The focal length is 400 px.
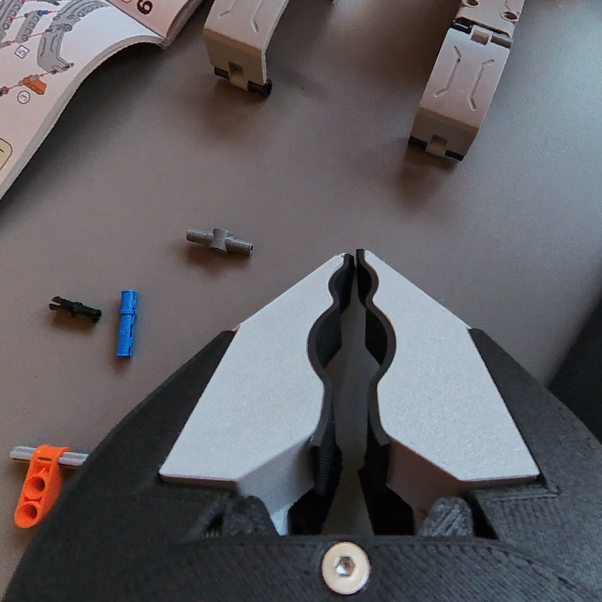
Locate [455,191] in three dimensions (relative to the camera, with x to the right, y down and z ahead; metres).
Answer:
(0.065, -0.046, 0.156)

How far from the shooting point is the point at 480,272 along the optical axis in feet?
0.49

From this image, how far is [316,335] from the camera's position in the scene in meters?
0.10

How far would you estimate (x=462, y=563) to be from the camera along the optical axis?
0.05 meters

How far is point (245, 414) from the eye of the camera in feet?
0.26

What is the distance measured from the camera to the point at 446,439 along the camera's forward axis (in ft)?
0.22

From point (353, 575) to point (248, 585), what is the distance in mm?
13

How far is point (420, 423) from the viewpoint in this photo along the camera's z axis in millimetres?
71

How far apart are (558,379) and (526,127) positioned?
10.7cm

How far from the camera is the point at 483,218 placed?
15.2 cm

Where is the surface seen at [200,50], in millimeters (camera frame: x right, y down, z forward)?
(-41, -109, 179)

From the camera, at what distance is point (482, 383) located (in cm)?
7.7

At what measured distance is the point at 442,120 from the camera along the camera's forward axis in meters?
0.14

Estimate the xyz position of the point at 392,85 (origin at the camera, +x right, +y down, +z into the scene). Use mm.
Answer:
(42, -95, 168)

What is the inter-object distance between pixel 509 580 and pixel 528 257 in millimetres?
131
